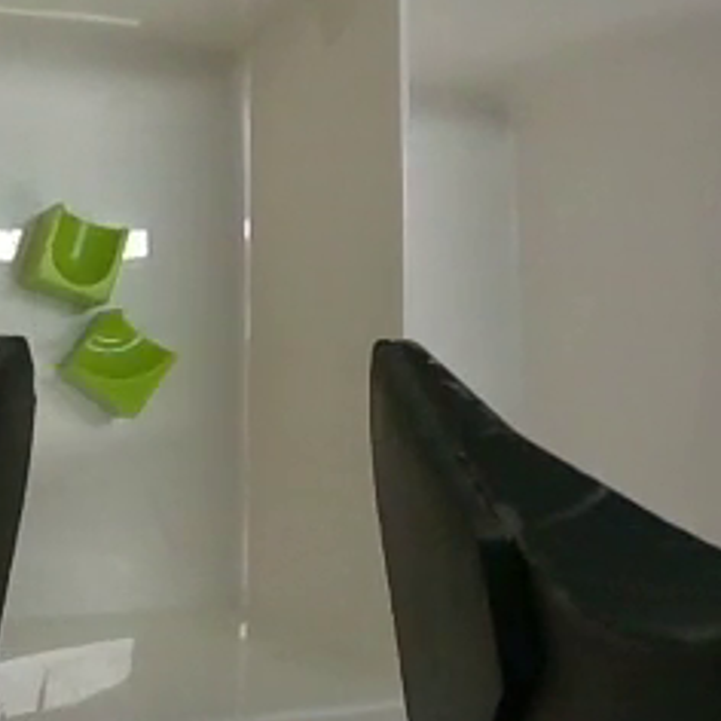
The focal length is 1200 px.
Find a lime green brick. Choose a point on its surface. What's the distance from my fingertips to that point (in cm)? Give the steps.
Where the fingertips would meet: at (216, 364), depth ≈ 14.9 cm
Lime green brick: at (117, 368), depth ≈ 24.2 cm
Ahead = object depth − fingertip depth = 24.2 − 14.9 = 9.3 cm
Right of the fingertips ≈ -2.4 cm
Down from the fingertips ≈ 1.1 cm
Straight-line distance = √(ahead² + right² + down²) = √(9.3² + (-2.4)² + 1.1²) = 9.7 cm
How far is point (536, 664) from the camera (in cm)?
7.0
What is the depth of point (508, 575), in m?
0.078
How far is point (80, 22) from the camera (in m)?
0.246
